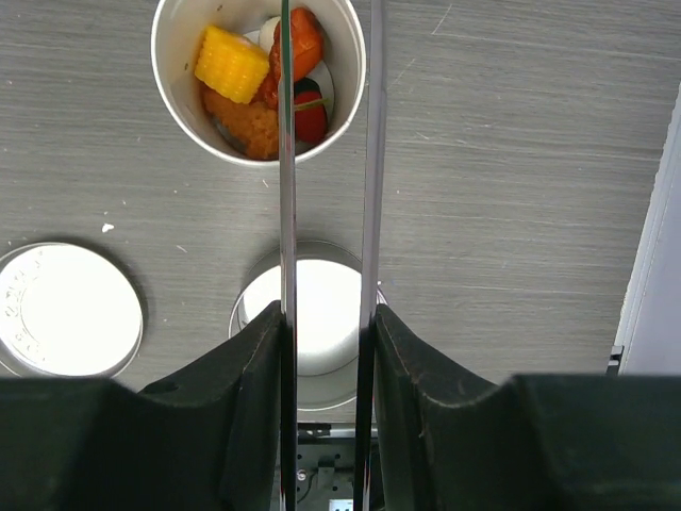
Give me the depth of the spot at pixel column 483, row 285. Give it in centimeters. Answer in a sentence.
The spot at pixel column 483, row 285 is at a depth of 41.4 centimeters.
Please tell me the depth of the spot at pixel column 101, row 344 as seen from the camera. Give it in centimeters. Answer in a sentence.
In camera coordinates, the spot at pixel column 101, row 344 has a depth of 38.5 centimeters.
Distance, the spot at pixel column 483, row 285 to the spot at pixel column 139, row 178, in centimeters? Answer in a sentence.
The spot at pixel column 139, row 178 lies at a distance from the spot at pixel column 483, row 285 of about 33.4 centimeters.
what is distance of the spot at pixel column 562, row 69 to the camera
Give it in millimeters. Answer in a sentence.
Looking through the camera, the spot at pixel column 562, row 69 is about 372 millimeters away.
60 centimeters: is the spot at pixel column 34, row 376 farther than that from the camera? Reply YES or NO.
NO
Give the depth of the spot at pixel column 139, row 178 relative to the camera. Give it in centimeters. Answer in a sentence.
The depth of the spot at pixel column 139, row 178 is 35.6 centimeters.
